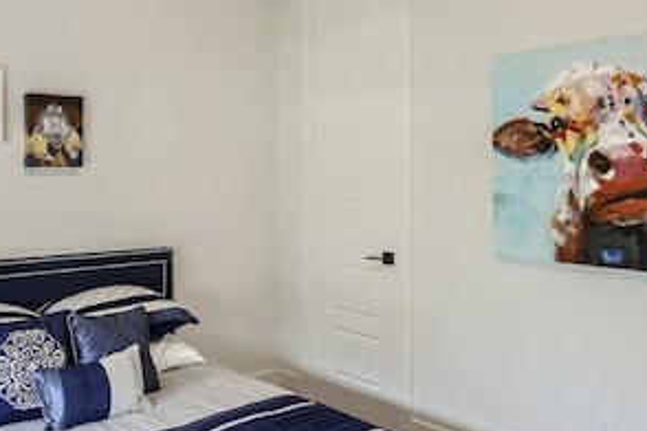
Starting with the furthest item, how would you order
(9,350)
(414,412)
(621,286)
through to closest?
1. (414,412)
2. (621,286)
3. (9,350)

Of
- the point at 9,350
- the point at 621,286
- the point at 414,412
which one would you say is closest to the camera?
the point at 9,350

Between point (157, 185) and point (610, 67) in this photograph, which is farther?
point (157, 185)

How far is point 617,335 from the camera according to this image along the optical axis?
290cm

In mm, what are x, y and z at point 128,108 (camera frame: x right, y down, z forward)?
(-1020, -556, 3481)

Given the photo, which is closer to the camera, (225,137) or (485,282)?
(485,282)

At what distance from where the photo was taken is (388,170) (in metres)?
3.60

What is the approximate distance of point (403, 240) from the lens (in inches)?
139

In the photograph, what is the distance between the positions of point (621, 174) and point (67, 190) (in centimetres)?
240

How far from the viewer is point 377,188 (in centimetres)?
366

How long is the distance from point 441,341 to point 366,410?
2.14ft

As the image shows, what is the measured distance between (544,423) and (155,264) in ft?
6.28

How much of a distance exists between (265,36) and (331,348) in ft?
6.05

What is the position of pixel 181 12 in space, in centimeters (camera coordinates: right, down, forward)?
(-78, -112, 367)

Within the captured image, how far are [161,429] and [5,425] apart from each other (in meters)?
0.54

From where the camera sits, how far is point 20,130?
3.05 meters

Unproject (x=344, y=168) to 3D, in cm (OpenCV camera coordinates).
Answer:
(10, -26, 382)

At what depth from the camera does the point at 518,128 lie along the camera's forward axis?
3054 millimetres

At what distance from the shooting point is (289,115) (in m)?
4.13

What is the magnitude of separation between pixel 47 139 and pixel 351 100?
1600 millimetres

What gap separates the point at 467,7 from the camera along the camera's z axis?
3.23m

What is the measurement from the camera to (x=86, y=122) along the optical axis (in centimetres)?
331

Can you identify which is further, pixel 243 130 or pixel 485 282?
pixel 243 130
